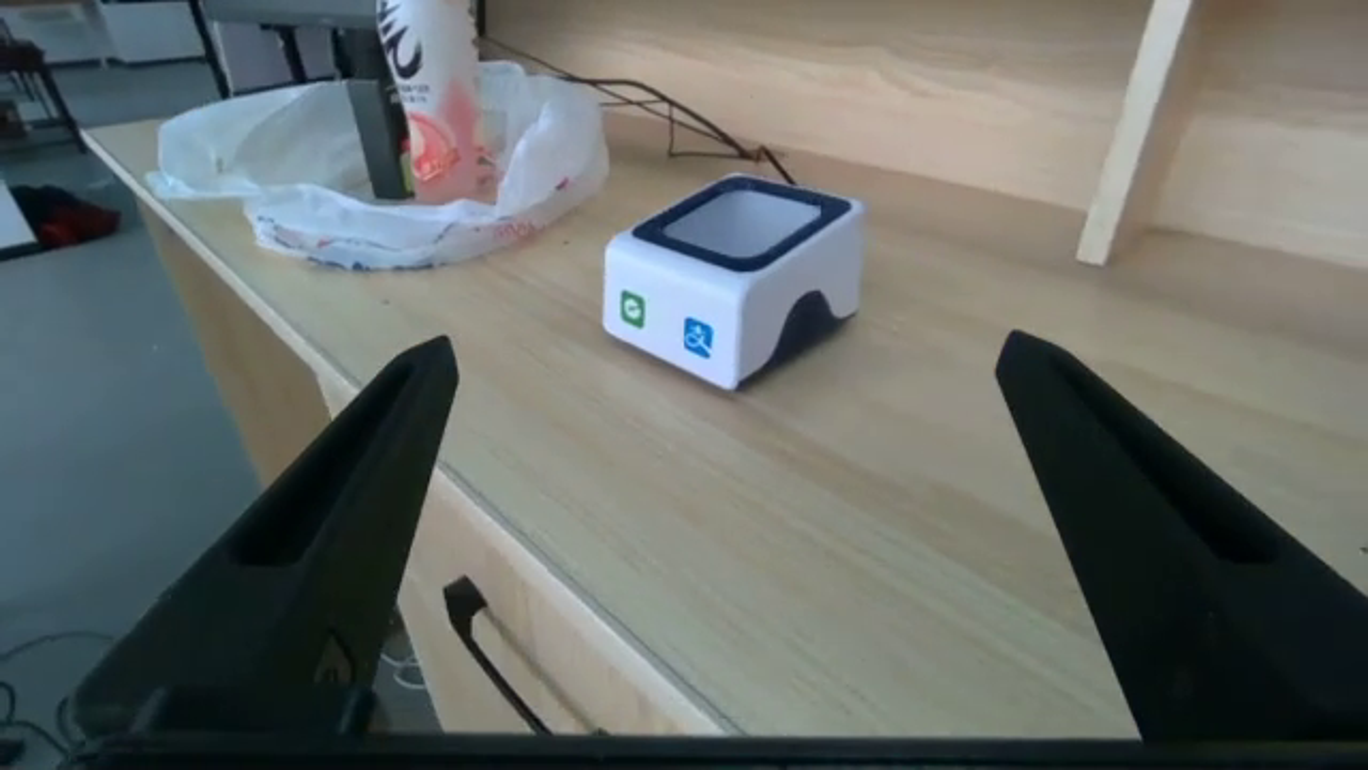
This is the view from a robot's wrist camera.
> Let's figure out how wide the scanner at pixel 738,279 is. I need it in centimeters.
13.3 cm
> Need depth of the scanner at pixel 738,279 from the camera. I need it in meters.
0.307 m
